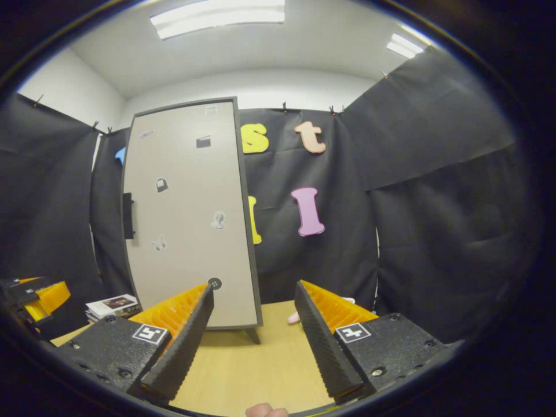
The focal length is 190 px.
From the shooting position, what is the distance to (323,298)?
0.115m

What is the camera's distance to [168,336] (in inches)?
2.18

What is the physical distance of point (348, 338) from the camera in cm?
6.1

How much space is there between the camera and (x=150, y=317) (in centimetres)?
6.8

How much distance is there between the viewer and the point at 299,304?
0.430ft

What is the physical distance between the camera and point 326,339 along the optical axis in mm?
69

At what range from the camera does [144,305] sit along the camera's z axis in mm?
313

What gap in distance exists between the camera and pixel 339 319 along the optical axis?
0.285 ft
